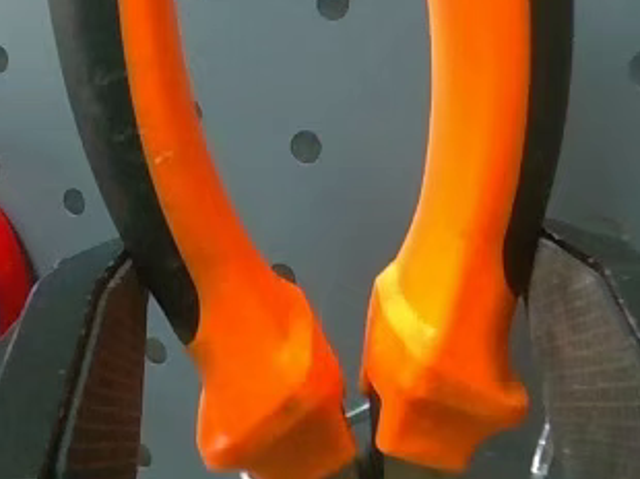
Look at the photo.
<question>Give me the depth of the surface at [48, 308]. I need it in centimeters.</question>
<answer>7.9</answer>
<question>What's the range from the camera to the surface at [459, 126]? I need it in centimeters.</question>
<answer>8.2</answer>
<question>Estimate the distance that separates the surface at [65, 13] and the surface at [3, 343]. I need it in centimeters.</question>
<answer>3.1</answer>
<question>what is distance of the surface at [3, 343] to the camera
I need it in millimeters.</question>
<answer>75</answer>
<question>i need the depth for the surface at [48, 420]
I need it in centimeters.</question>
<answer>6.6</answer>
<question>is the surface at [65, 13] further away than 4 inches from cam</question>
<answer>No.</answer>
